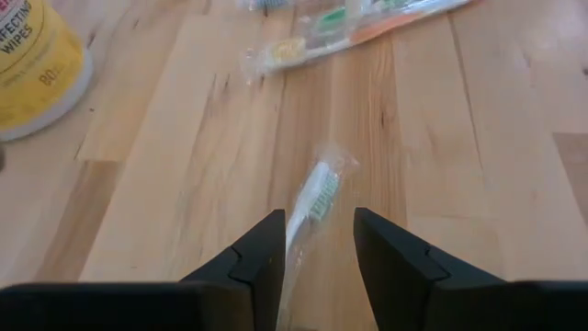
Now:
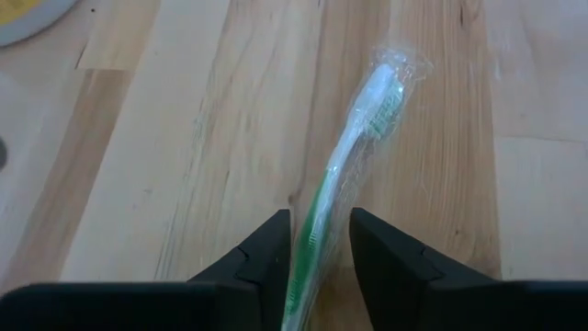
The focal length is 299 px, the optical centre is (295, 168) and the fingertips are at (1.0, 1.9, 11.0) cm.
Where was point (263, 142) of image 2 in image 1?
[230, 224]
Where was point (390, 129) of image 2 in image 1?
[327, 211]
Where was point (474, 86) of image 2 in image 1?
[392, 176]
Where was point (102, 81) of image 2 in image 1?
[97, 170]
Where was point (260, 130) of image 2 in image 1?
[228, 213]
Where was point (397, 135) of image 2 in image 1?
[333, 216]
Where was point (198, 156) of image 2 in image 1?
[178, 235]
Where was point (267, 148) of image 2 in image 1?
[233, 229]
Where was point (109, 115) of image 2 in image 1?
[104, 198]
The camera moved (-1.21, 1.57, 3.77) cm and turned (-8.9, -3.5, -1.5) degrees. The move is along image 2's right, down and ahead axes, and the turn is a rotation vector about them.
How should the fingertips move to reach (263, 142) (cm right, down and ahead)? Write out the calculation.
In image 1: (230, 224)
Lens distortion: small
Without the rotation = (230, 224) rotated by (8.9, 3.5, 1.5) degrees = (249, 175)
Disparity in y = 175 - 142 = 33 px
Pixels from centre = 175 - 168 = 7 px
Depth = (focal length · move down - pixels from centre · move ahead) / disparity = (299 · 1.57 - 7 · 3.77) / 33 = (469.43 - 26.39) / 33 = 443.04 / 33 = 13.4 cm
Right of the camera = (x - centre x) · depth / focal length = (263 - 295) · 13.4 / 299 = -1.4 cm
Down from the camera = (y - centre y) · depth / focal length = (142 - 168) · 13.4 / 299 = -1.2 cm
From the fingertips = (right, down, depth) - fingertips = (-1.4, -1.2, 13.4) - (1.0, 1.9, 11.0) = (-2.4, -3.1, 2.4) cm
Between the fingers? no
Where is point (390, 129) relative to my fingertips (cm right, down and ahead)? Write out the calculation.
In image 1: (327, 211)
Lens distortion: small
Without the rotation = (327, 211) rotated by (8.9, 3.5, 1.5) degrees = (345, 165)
Disparity in x = 345 - 390 = -45 px
Pixels from centre = 345 - 295 = 50 px
Depth = (focal length · move right - pixels from centre · move ahead) / disparity = (299 · (-1.21) - 50 · 3.77) / (-45) = (-361.79 - 188.5) / (-45) = -550.29 / (-45) = 12.2 cm
Right of the camera = (x - centre x) · depth / focal length = (390 - 295) · 12.2 / 299 = 3.9 cm
Down from the camera = (y - centre y) · depth / focal length = (129 - 168) · 12.2 / 299 = -1.6 cm
From the fingertips = (right, down, depth) - fingertips = (3.9, -1.6, 12.2) - (1.0, 1.9, 11.0) = (2.9, -3.5, 1.2) cm
Between the fingers? no
